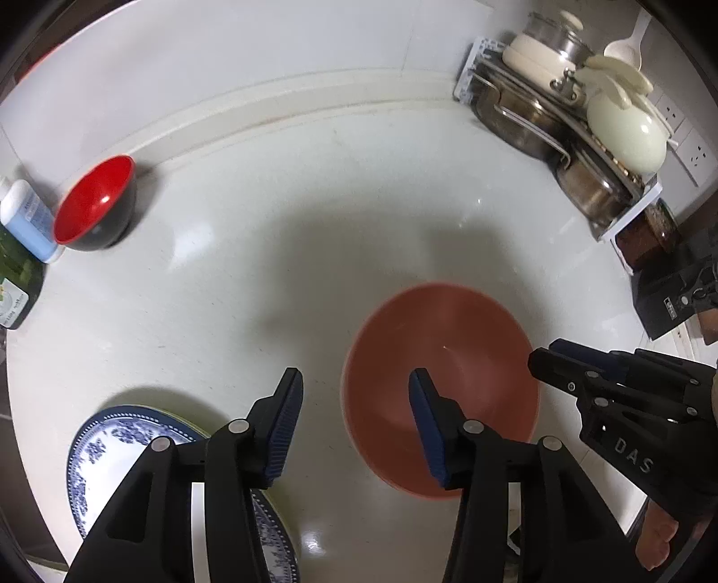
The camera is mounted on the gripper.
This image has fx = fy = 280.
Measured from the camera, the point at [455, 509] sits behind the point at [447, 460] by 0.093 meters.
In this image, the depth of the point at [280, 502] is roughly 0.153 meters.
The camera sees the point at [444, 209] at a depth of 0.277 meters.
